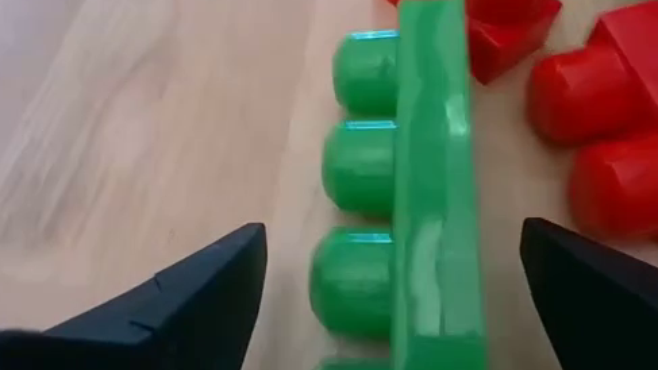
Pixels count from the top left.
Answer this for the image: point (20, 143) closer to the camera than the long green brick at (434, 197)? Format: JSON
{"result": false}
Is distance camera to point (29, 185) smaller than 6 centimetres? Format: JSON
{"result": false}
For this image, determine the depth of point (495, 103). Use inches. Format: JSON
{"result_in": 5.7}
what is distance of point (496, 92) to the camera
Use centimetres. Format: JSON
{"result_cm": 14.6}
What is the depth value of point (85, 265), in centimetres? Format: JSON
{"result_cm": 13.1}
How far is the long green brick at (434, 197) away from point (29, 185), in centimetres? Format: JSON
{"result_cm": 12.9}
